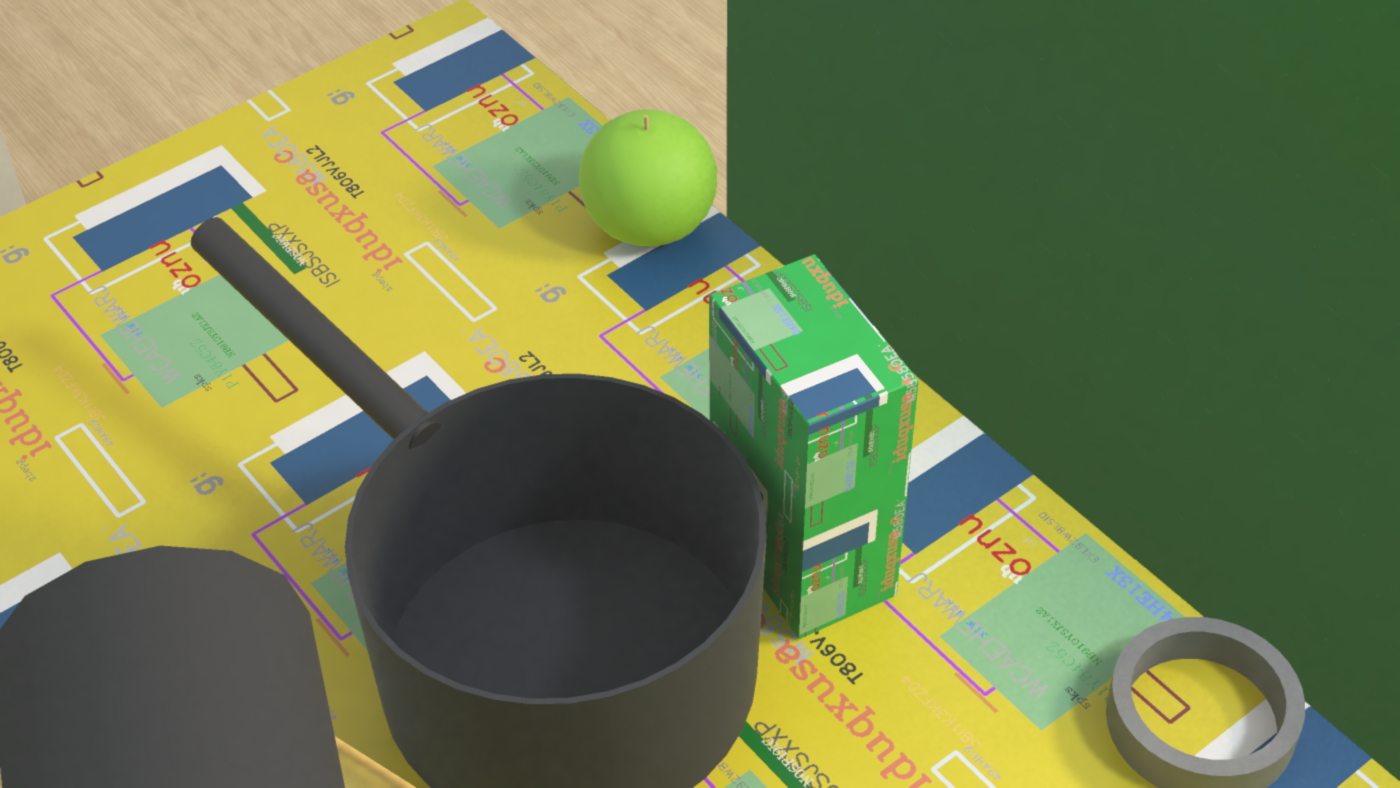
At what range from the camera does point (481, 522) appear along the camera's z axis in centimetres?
112.1

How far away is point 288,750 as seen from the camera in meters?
0.619

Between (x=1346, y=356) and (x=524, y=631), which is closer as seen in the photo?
(x=524, y=631)

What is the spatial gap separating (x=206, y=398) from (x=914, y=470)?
40.8 cm

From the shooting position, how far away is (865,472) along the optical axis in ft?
3.329

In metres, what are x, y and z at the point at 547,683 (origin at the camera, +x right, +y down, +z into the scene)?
(-0.078, 0.148, 1.069)

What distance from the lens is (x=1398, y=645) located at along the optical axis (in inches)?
54.25

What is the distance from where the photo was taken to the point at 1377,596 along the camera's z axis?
137.1 cm

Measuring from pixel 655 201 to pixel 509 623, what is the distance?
0.929ft

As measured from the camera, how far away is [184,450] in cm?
118.2

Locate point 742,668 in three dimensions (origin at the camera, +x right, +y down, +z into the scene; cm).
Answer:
(2.0, 13.2, 100.7)

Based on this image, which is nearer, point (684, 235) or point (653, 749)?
point (653, 749)

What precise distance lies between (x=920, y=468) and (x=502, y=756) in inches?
12.59

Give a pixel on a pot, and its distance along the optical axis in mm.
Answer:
(541,567), 1119 mm

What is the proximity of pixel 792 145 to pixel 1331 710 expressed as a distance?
1.973 ft

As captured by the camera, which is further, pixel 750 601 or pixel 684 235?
pixel 684 235

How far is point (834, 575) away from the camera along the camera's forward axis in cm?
106.5

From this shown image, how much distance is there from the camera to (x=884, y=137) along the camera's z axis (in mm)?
1576
